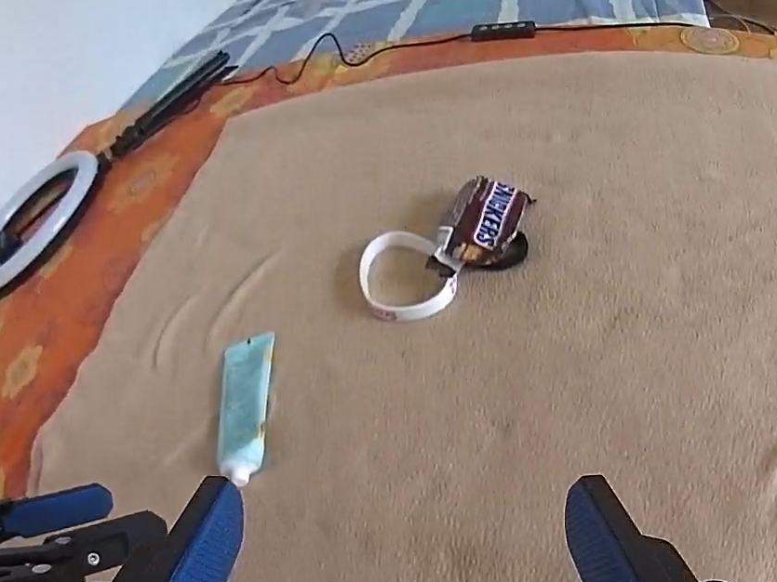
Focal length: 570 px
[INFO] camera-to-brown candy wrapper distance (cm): 33.7
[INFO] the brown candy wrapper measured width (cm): 5.4
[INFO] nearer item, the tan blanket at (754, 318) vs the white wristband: tan blanket
